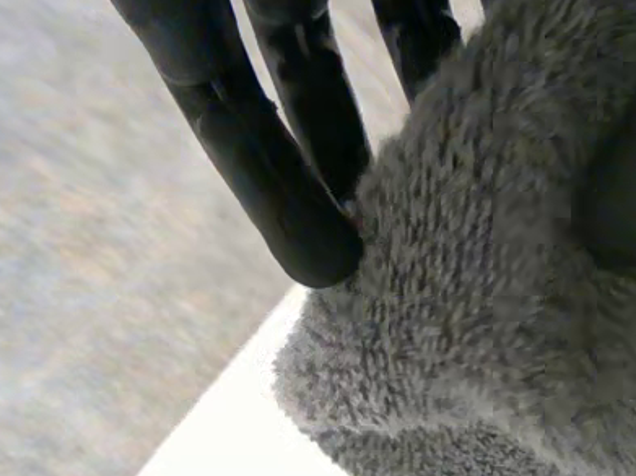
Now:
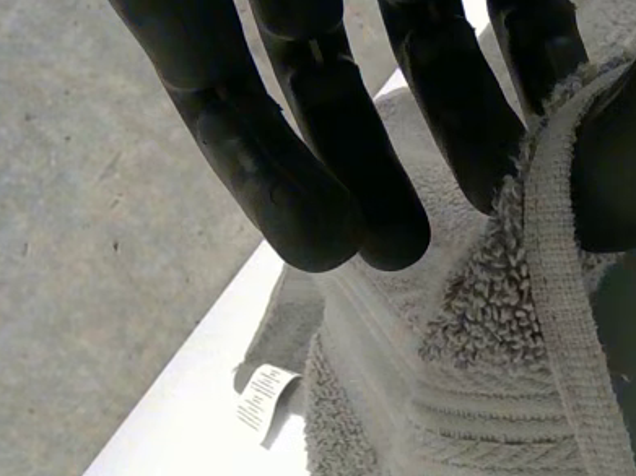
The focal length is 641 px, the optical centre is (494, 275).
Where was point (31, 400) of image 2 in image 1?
[135, 357]
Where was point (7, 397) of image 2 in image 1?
[114, 352]
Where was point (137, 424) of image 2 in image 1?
[234, 388]
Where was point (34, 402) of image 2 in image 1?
[137, 359]
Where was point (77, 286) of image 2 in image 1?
[184, 251]
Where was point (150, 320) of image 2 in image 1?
[247, 288]
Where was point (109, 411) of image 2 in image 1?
[203, 373]
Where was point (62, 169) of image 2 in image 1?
[180, 136]
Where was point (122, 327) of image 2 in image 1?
[221, 293]
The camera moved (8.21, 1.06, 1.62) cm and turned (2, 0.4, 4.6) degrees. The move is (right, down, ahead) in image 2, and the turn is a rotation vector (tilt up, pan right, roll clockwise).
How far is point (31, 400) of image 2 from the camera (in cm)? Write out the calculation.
Same point in image 1: (135, 357)
Lens distortion: small
With the camera's turn undone = (135, 357) rotated by (-2, -0.4, -4.6) degrees = (136, 409)
Disparity in x = 136 - 31 = 105 px
Pixels from centre = 136 - 494 = -358 px
Depth = (focal length * move right - pixels from centre * move ahead) / disparity = (641 * 8.21 - (-358) * 1.62) / 105 = (5262.61 - (-579.96)) / 105 = 5842.57 / 105 = 55.6 cm
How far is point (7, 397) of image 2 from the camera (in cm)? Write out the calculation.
Same point in image 1: (114, 352)
Lens distortion: too large to triangulate
Estimated depth ≈ 54.0 cm
